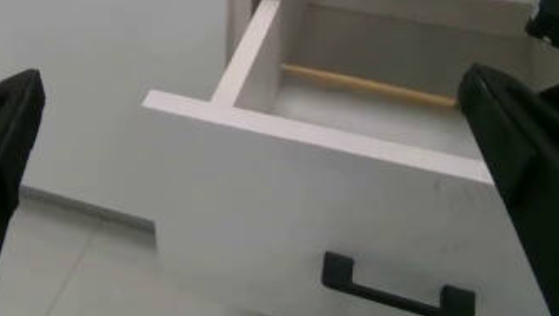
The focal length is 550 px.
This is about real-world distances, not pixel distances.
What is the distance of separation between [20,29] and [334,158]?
0.424 meters

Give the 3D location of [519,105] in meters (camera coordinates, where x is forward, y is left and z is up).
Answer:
(0.121, -0.049, 0.011)

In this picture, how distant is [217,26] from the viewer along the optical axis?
0.528 m

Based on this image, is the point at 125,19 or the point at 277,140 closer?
the point at 277,140

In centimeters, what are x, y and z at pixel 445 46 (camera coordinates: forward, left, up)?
(68.3, -19.6, 13.5)

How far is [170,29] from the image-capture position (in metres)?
0.540

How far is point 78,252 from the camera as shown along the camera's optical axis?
0.807 metres

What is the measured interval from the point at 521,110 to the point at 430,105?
0.511 m

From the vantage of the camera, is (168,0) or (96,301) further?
(96,301)

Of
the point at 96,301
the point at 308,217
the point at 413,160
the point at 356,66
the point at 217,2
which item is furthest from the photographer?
the point at 96,301

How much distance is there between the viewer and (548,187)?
0.107 meters

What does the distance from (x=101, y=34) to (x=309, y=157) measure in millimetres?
327

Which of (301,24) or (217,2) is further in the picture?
(301,24)

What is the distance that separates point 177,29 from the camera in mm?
539

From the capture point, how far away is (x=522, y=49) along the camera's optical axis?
0.687m

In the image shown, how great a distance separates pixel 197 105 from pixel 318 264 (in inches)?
5.90

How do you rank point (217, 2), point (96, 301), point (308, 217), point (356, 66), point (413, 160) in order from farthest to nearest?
point (96, 301) > point (356, 66) > point (217, 2) > point (308, 217) > point (413, 160)

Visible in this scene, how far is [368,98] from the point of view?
0.619 metres

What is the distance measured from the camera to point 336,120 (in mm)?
594

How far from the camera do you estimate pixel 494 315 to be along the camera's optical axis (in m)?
0.408

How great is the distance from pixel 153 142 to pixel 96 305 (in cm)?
48.8

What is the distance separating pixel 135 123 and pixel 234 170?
12.48 inches

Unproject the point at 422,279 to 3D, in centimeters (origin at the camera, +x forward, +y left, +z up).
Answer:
(39.8, -9.5, -8.3)
